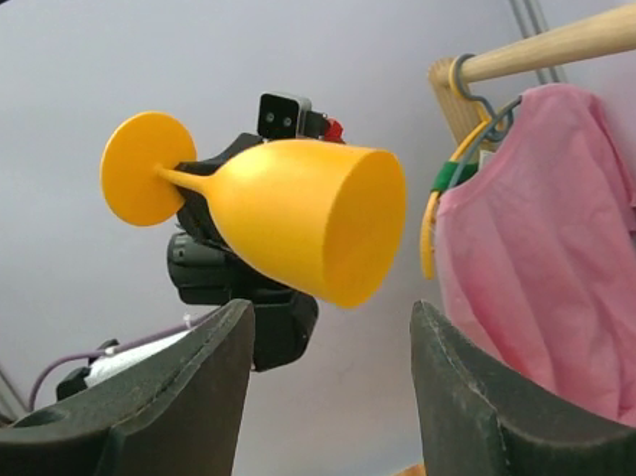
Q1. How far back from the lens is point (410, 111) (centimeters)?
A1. approx. 87.6 cm

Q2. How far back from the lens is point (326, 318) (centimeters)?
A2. approx. 95.8 cm

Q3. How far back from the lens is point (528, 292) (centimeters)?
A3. approx. 70.7 cm

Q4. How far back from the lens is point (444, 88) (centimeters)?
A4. approx. 75.0 cm

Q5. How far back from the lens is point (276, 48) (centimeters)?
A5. approx. 85.2 cm

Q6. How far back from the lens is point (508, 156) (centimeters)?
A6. approx. 67.7 cm

